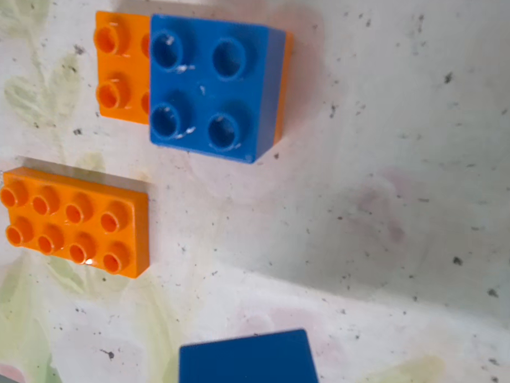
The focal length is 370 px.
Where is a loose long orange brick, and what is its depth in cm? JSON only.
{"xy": [78, 225], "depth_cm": 15.1}
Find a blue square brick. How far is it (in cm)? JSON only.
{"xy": [250, 380], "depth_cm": 8.4}
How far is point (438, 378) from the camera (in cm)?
13.2
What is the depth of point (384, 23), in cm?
10.4
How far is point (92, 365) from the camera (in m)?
0.190
